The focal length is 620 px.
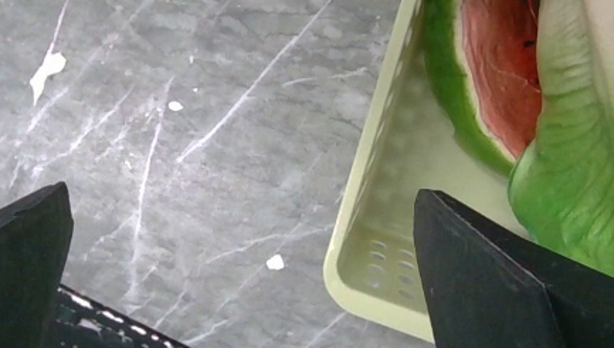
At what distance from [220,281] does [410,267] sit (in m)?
0.117

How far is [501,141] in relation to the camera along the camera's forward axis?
0.287m

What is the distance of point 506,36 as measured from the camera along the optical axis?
0.291 m

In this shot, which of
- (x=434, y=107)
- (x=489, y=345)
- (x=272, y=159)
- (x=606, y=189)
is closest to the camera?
(x=489, y=345)

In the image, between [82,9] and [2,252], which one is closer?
[2,252]

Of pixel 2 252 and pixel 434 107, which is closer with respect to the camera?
pixel 2 252

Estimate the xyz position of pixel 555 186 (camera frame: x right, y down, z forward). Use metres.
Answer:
(0.104, 0.005, 0.267)

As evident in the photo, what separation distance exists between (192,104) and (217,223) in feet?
0.233

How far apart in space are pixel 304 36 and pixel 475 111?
0.338 ft

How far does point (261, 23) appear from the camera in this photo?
1.094 ft

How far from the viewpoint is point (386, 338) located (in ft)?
1.182

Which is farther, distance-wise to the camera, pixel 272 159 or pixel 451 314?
pixel 272 159

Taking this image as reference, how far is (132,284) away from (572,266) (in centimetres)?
31.9

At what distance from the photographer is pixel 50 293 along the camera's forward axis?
135 millimetres

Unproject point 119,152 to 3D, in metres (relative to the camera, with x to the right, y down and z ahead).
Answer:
(-0.112, -0.013, 0.360)

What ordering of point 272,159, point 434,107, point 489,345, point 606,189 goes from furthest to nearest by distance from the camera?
point 272,159, point 434,107, point 606,189, point 489,345

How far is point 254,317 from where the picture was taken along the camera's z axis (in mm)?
369

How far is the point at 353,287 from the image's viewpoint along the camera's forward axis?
0.879 ft

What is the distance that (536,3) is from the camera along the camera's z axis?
0.300m

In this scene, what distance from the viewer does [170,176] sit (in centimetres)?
35.8

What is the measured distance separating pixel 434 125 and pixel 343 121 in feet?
0.158

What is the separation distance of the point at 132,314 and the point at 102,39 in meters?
0.168

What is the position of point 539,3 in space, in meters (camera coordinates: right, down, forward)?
(0.104, -0.076, 0.277)
